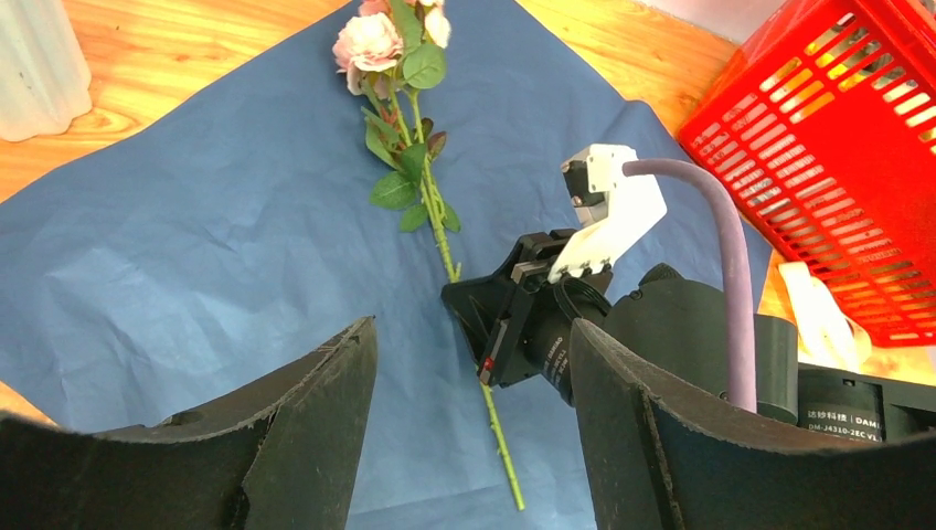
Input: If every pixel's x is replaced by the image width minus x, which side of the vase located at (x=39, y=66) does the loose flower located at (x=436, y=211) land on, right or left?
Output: left
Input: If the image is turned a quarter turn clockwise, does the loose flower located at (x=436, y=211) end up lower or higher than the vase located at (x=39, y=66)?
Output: lower
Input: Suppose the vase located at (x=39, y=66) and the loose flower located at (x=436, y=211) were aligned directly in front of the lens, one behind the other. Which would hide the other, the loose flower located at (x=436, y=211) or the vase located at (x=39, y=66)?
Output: the vase
